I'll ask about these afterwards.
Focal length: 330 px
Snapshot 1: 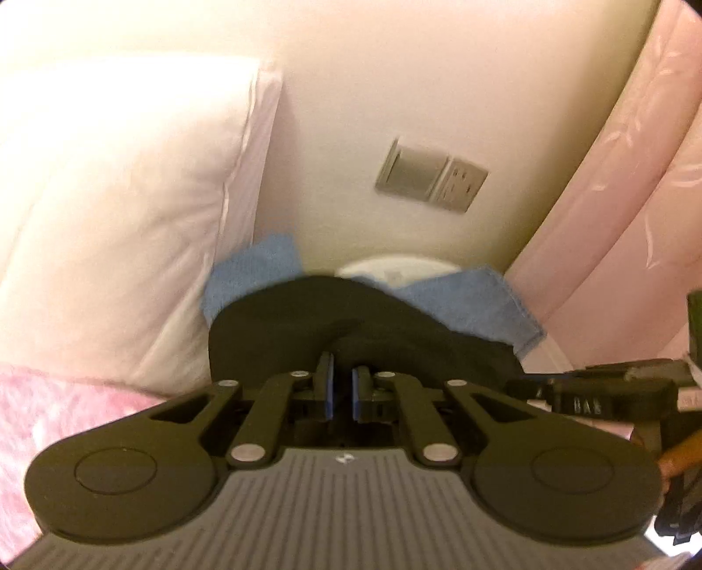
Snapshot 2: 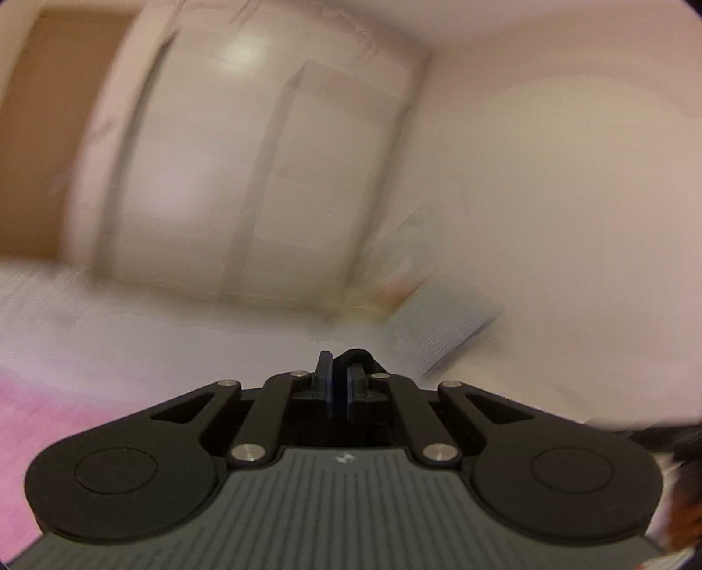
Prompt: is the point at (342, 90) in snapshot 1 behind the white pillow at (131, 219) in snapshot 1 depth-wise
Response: Yes

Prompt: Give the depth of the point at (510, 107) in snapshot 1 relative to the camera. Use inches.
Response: 15.0

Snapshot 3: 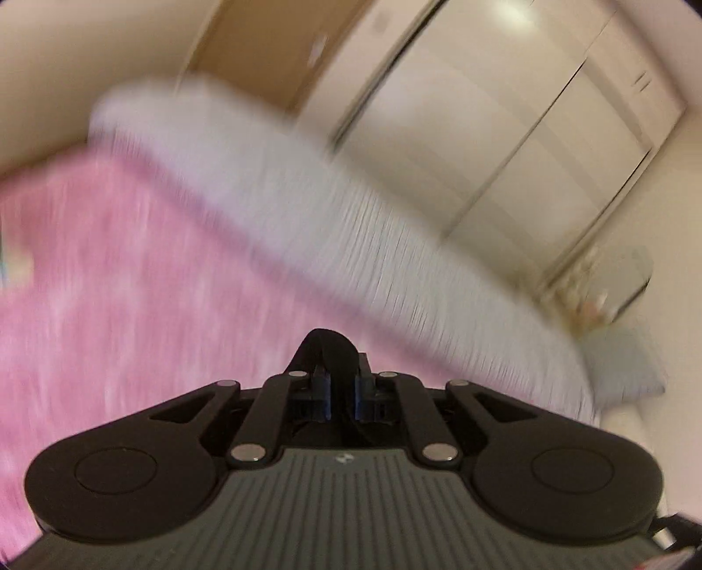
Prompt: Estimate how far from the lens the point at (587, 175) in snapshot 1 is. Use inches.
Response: 15.9

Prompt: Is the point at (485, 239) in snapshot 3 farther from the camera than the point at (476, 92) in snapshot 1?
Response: Yes

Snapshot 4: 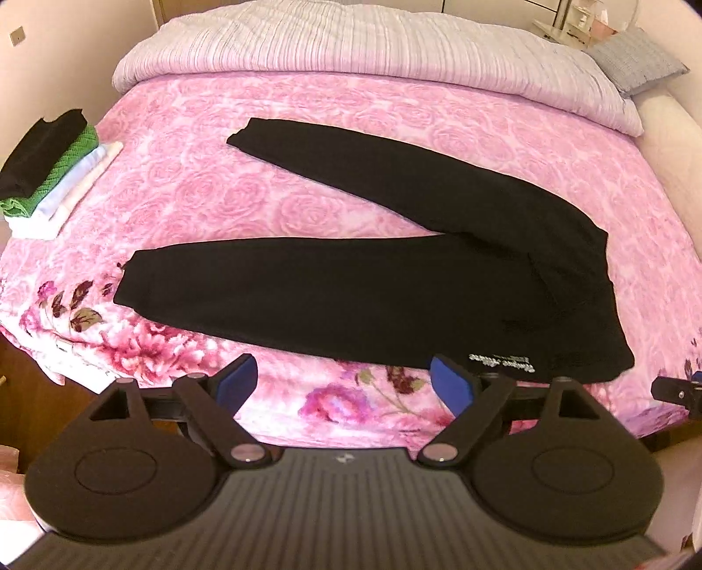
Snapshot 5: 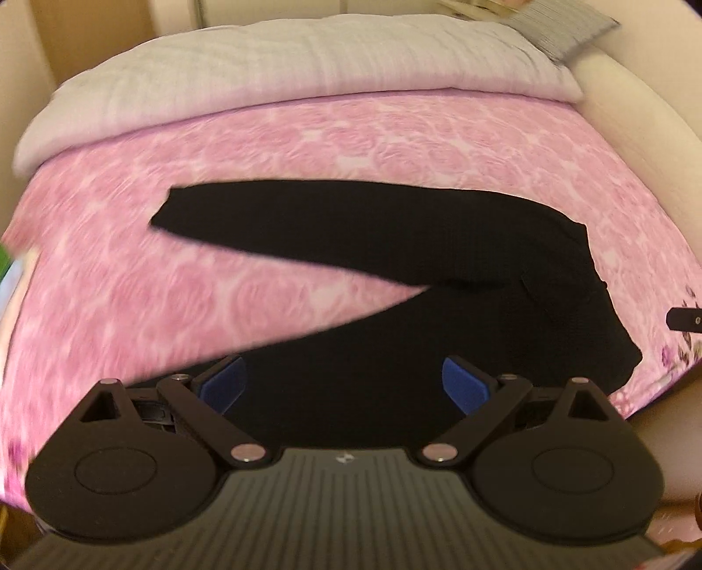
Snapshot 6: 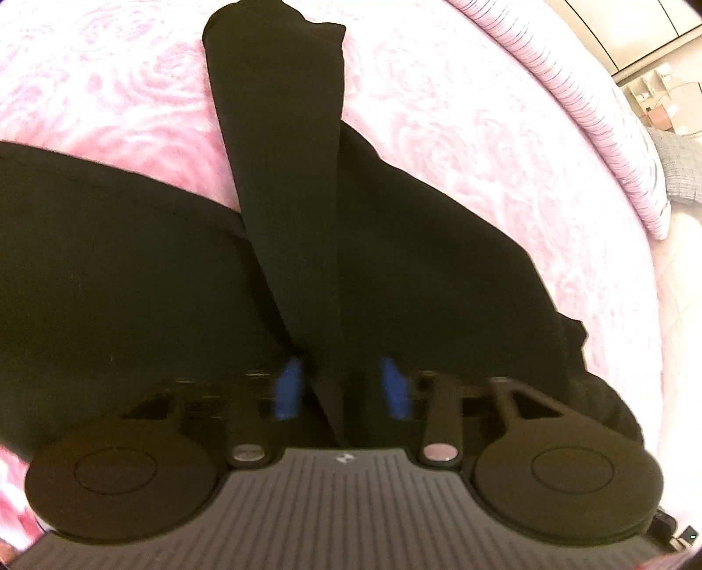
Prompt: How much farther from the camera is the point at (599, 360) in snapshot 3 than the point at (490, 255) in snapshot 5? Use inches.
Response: 21.9

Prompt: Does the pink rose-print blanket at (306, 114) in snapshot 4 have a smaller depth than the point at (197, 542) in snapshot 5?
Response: No

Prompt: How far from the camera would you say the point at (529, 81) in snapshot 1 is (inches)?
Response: 13.9

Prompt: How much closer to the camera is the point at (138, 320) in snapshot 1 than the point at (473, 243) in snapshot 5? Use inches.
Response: 11.7

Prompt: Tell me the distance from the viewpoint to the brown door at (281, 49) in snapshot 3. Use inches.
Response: 60.9

